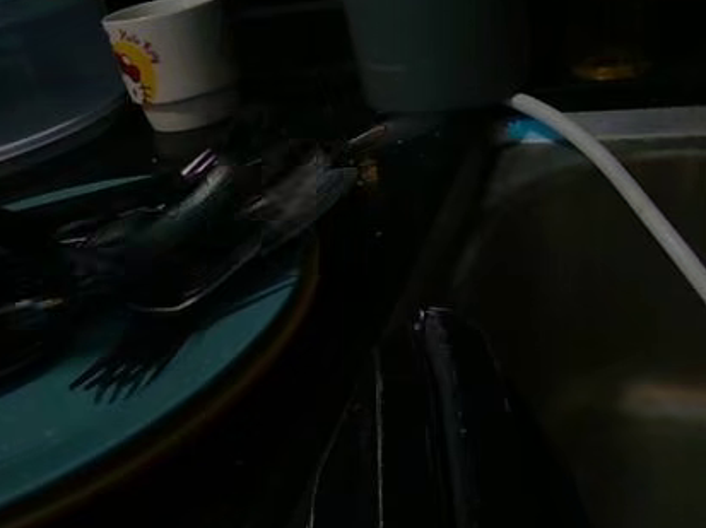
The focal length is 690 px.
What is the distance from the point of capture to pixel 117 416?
0.619ft

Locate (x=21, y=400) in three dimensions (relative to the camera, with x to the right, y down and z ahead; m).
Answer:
(-0.103, 0.042, 0.217)

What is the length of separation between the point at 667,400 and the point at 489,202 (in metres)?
0.186

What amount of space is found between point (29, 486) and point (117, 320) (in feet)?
0.287

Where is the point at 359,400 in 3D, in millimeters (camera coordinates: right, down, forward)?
(1, 17, 85)

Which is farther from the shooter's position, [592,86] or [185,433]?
[592,86]

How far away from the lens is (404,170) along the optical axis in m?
0.356

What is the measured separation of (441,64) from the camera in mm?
388

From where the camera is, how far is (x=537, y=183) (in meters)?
0.385

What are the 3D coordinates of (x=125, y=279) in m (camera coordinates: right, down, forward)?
(-0.078, 0.005, 0.239)

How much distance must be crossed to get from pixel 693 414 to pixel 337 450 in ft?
1.355

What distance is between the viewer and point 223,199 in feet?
0.830

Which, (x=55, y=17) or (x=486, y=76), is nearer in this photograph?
(x=486, y=76)

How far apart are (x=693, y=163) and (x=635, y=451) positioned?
0.581 feet

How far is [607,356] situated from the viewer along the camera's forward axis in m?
0.432

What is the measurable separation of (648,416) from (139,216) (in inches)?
13.29

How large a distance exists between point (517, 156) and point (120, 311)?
0.251 metres

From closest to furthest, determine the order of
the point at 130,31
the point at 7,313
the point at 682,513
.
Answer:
the point at 7,313
the point at 682,513
the point at 130,31

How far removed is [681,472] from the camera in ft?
1.319

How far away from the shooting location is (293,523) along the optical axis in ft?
0.613

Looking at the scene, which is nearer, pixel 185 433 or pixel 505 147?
pixel 185 433

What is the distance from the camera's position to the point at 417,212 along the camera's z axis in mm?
321

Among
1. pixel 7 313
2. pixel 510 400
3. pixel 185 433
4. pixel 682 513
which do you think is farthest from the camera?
pixel 682 513
